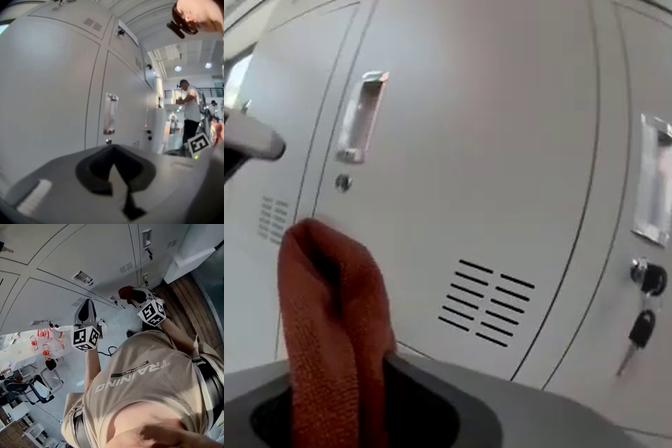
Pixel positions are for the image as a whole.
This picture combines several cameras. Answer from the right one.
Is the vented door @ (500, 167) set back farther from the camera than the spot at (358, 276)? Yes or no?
Yes.
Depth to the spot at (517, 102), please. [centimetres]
18.9 centimetres.
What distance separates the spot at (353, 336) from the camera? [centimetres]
7.7 centimetres.
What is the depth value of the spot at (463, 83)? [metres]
0.197 metres.
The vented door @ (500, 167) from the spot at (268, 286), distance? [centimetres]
33.3 centimetres.
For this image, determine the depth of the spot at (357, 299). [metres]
0.085 metres.
